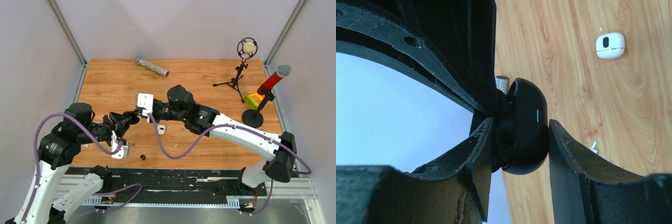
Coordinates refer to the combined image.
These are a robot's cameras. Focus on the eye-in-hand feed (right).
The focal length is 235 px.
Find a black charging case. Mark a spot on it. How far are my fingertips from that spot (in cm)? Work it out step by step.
Where the fingertips would meet: pixel (522, 123), depth ≈ 14.9 cm
Black charging case: pixel (527, 110), depth ≈ 14.6 cm
Forward = object depth - fingertip depth = 14.6 - 14.9 = -0.3 cm
Right of the fingertips ≈ 0.3 cm
Down from the fingertips ≈ -0.9 cm
Straight-line distance = √(forward² + right² + down²) = √((-0.3)² + 0.3² + (-0.9)²) = 1.0 cm
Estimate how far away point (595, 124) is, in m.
0.481
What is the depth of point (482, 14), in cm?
15.0
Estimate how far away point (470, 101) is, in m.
0.151
